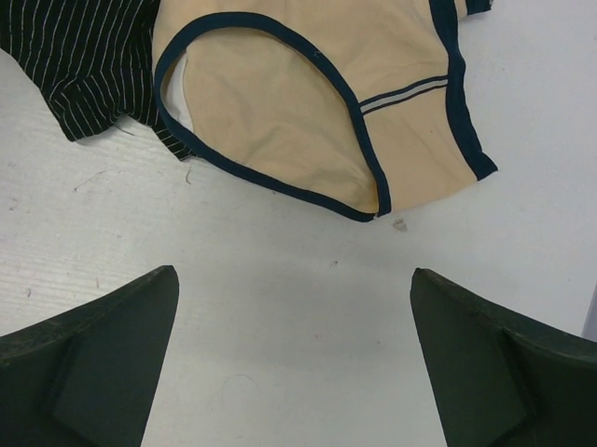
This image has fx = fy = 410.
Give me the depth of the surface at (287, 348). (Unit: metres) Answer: 0.279 m
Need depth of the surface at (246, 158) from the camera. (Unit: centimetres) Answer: 23.2 cm
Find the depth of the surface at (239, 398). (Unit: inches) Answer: 10.9 in
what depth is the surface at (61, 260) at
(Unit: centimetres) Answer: 24.3 cm
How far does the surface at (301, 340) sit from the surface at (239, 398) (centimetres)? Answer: 5.8 cm
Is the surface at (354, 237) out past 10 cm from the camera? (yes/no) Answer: Yes
